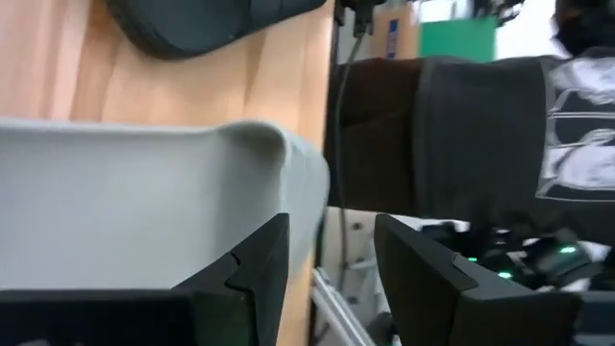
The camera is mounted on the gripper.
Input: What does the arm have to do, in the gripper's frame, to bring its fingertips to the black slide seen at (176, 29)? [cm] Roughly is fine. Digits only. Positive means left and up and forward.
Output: 8, 7, 7
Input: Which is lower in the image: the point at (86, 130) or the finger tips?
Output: the finger tips
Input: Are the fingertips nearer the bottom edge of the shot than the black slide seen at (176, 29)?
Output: yes
